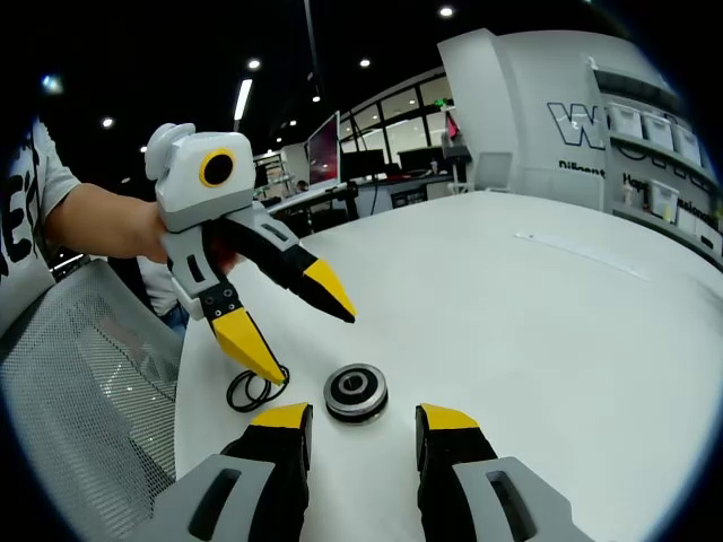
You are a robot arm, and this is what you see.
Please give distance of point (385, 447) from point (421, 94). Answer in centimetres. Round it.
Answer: Roughly 379 centimetres.
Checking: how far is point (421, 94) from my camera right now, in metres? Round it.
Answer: Around 2.49 metres.
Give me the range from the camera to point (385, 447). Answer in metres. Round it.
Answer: About 0.12 metres.
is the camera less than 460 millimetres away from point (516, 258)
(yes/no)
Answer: Yes.
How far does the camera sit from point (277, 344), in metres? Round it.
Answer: Looks like 0.23 metres.
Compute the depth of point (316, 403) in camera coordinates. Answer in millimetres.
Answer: 158 millimetres from the camera.
